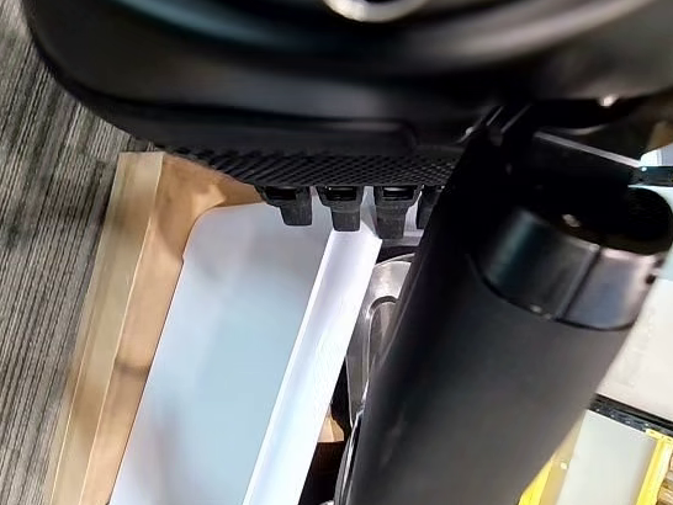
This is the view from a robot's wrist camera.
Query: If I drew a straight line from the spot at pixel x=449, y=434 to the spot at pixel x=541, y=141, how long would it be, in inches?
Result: 2.0 in
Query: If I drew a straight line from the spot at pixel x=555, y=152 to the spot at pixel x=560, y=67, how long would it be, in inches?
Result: 0.5 in
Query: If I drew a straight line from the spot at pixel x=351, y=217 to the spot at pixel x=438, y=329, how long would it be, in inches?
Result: 4.8 in
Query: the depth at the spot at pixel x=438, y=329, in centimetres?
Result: Roughly 5.9 cm from the viewpoint.
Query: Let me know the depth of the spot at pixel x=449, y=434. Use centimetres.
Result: I'd say 6.3 cm.
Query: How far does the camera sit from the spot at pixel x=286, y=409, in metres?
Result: Roughly 0.226 m from the viewpoint.
